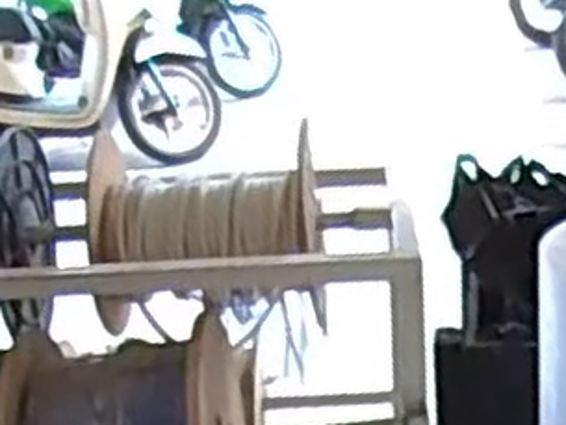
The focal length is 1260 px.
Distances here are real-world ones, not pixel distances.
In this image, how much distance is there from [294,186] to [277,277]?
12.0 cm

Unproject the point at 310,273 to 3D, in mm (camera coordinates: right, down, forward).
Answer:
(35, 78, 1610)

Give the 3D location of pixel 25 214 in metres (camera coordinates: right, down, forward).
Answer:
(-0.352, 0.002, 1.716)

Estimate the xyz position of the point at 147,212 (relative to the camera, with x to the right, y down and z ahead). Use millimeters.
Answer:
(-177, 0, 1645)

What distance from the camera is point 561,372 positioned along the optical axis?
1078 millimetres

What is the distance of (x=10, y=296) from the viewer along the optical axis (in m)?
1.60

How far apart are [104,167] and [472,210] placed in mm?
523

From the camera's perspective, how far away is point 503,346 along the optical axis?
1.61m

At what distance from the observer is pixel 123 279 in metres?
1.62

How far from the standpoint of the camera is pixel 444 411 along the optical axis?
5.490 feet

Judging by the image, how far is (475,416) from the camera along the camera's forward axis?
165.2 cm

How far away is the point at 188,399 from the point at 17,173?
1.520 feet

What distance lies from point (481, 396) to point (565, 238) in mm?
605

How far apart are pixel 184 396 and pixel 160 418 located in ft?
0.13

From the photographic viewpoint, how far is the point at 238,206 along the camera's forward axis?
1.64 meters

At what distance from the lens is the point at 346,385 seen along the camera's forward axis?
2116mm

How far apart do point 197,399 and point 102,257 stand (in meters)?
0.27

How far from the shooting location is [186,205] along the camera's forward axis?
164.5cm
